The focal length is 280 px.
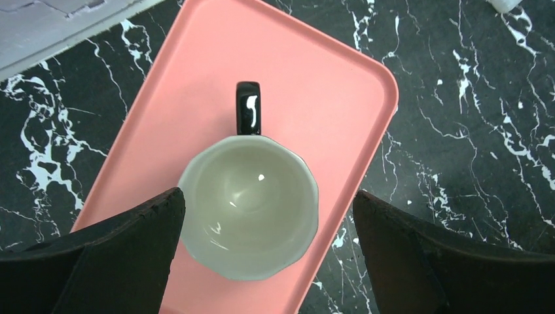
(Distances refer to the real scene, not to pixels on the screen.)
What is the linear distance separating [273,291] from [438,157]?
0.698ft

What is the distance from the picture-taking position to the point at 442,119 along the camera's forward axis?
28.5 cm

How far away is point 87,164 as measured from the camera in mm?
265

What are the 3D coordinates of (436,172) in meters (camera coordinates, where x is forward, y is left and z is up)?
(0.286, -0.168, -0.013)

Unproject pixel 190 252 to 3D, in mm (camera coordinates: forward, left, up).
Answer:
(158, 46, -52)

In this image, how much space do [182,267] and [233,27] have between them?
233mm

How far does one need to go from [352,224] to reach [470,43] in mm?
221

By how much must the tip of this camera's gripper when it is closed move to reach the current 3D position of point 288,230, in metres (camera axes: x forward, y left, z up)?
(0.026, -0.012, -0.026)

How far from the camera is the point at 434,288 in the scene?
7.5 cm

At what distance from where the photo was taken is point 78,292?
0.067 meters

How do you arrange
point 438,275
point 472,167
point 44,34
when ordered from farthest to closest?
point 472,167 → point 44,34 → point 438,275

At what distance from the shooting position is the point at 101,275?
7.6cm

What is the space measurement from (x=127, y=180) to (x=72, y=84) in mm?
104

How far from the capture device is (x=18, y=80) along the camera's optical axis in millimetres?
259

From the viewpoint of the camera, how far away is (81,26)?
0.263 m

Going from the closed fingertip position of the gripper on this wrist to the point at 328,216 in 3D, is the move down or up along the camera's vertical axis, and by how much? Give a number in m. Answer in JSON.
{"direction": "down", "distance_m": 0.037}

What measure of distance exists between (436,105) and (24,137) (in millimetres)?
400

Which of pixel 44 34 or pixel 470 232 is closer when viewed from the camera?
pixel 44 34

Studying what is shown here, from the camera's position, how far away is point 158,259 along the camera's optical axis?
0.372 ft

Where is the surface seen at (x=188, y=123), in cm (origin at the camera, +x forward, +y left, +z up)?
(26.6, 7.9, 3.4)

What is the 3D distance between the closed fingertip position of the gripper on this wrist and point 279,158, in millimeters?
29

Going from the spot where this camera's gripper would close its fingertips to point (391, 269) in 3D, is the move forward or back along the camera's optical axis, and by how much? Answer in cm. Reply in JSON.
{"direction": "back", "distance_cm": 4.7}

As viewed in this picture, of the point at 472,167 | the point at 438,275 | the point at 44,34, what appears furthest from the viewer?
the point at 472,167

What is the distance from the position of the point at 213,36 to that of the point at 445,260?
26.1 centimetres

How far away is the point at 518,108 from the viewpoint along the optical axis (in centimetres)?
29.0

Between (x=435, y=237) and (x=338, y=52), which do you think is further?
(x=338, y=52)

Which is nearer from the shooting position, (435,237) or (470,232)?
(435,237)
